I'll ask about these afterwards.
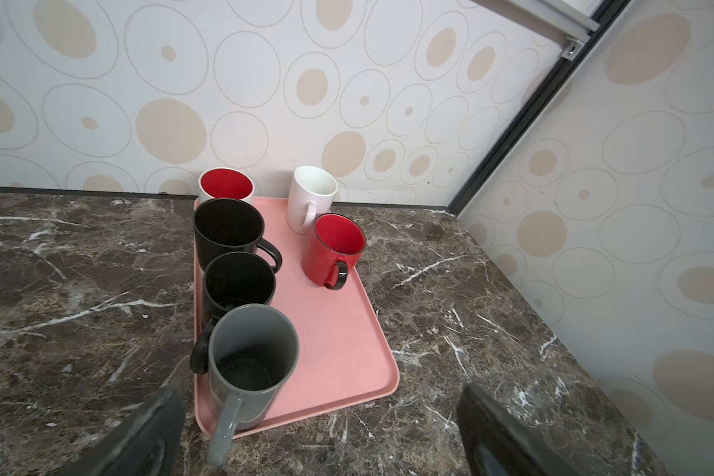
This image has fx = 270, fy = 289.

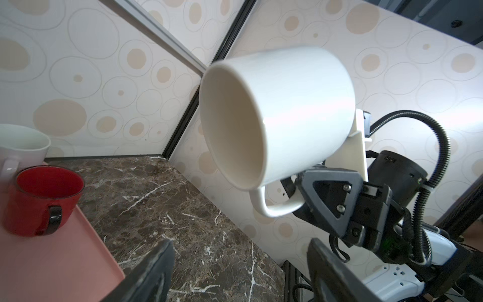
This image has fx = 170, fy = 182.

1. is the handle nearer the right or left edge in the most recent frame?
left
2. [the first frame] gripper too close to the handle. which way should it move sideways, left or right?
right
